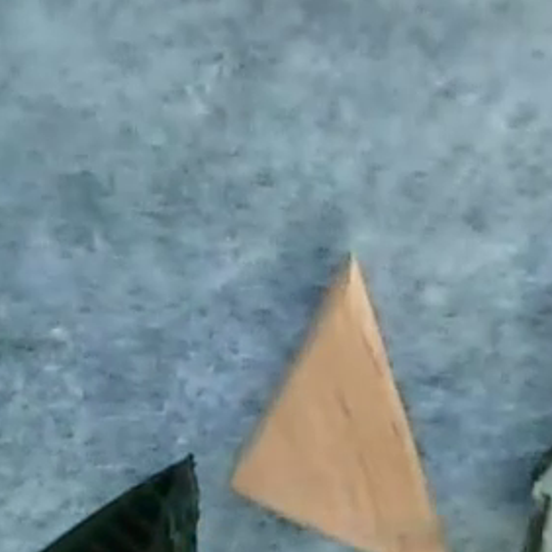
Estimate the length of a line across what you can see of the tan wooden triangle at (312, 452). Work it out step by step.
Actual span ≈ 2.4 cm
Opposite edges: (231, 479), (408, 422)
Apparent span = √((408 - 231)² + (479 - 422)²) = 186 px
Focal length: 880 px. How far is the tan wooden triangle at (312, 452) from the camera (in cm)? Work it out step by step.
Depth = focal length × actual span / apparent span = 880 × 2.4 / 186 = 11.4 cm
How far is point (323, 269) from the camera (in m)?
0.11
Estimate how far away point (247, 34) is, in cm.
10.1
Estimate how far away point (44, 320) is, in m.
0.12
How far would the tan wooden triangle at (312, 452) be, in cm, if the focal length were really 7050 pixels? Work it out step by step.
Depth = focal length × actual span / apparent span = 7050 × 2.4 / 186 = 91.0 cm
